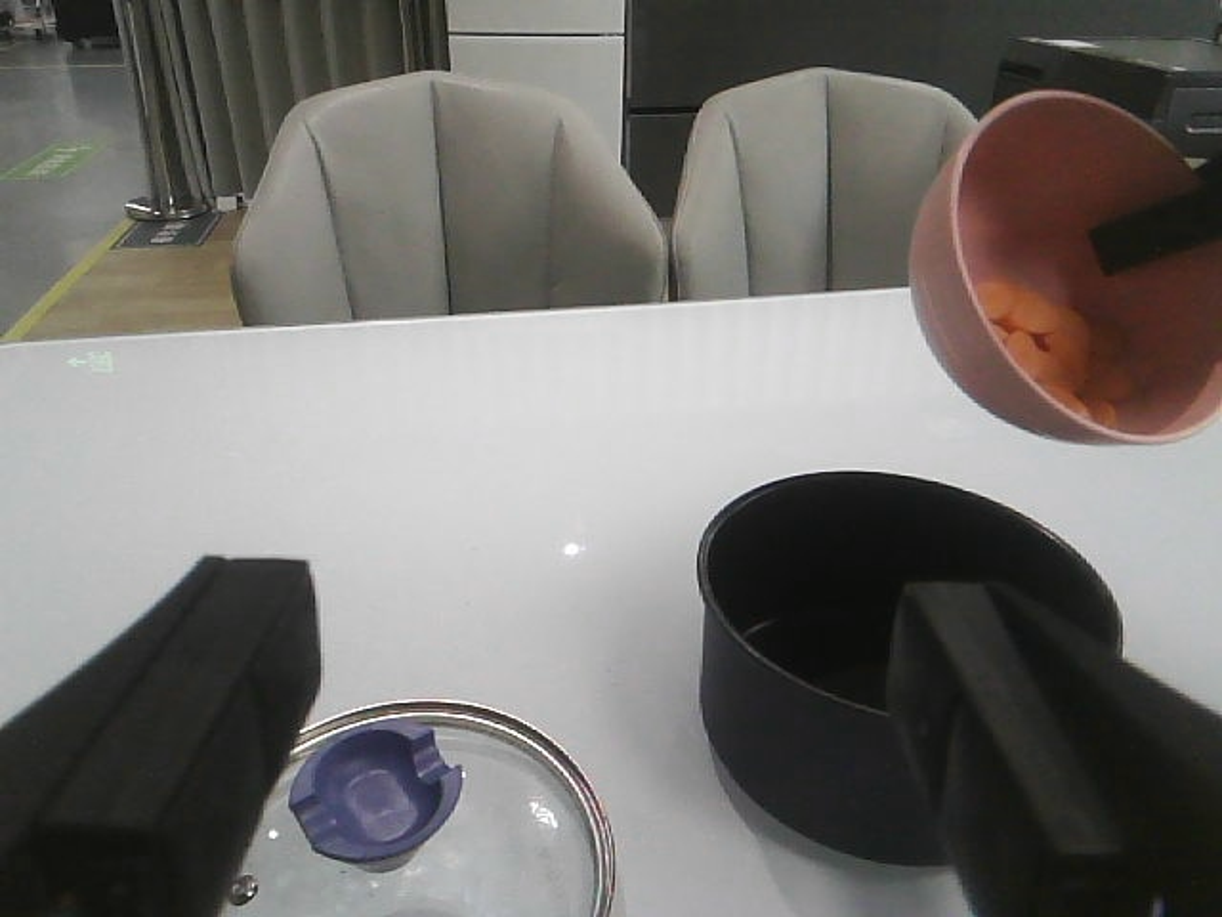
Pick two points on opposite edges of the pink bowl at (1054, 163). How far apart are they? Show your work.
Physical span ~ 13.2 cm
Edge pixels: (1065, 92), (1065, 438)
Apparent span = 438 - 92 = 346 px
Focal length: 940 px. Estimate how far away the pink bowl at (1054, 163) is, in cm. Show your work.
Depth = focal length * physical span / apparent span = 940 * 13.2 / 346 = 35.9 cm
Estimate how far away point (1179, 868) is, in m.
0.07
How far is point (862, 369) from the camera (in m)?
0.79
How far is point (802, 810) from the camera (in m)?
0.38
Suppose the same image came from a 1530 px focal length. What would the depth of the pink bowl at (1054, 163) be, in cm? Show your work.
Depth = focal length * physical span / apparent span = 1530 * 13.2 / 346 = 58.4 cm
